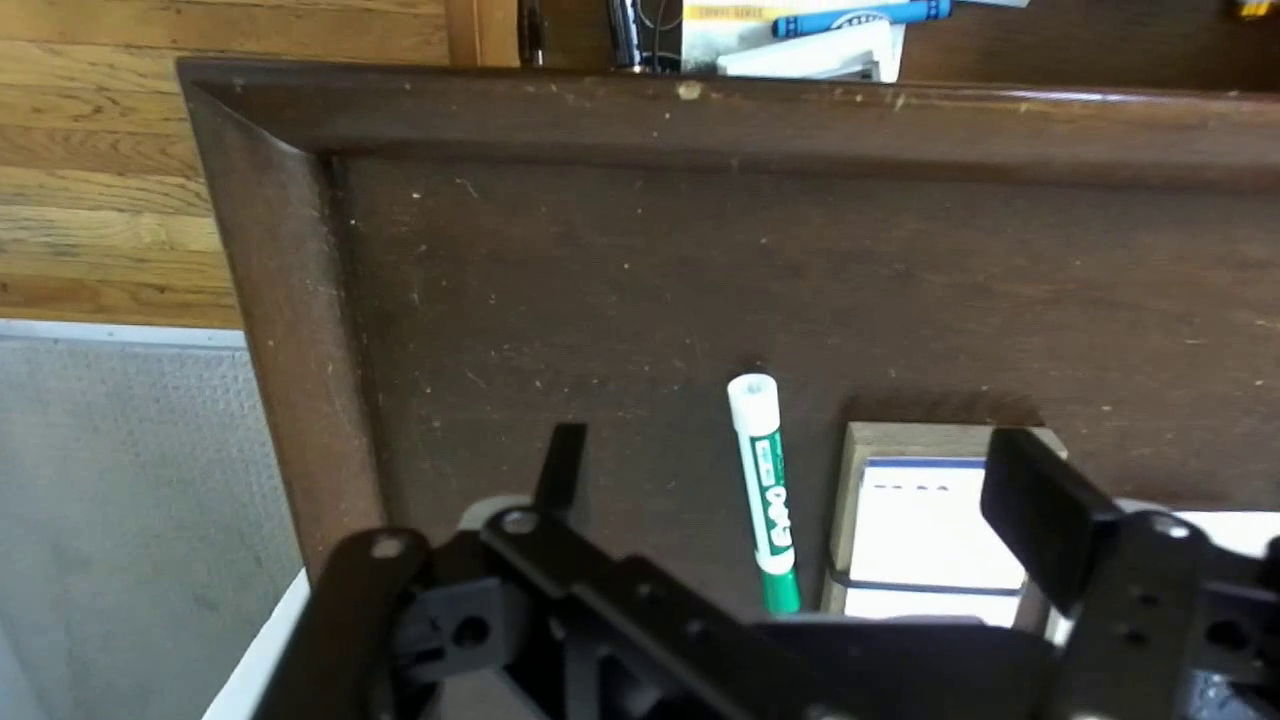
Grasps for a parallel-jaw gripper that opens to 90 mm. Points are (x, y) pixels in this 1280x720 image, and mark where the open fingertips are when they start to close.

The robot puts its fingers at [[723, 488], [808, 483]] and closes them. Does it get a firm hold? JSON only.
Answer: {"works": true}

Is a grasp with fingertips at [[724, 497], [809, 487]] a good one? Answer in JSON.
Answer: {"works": true}

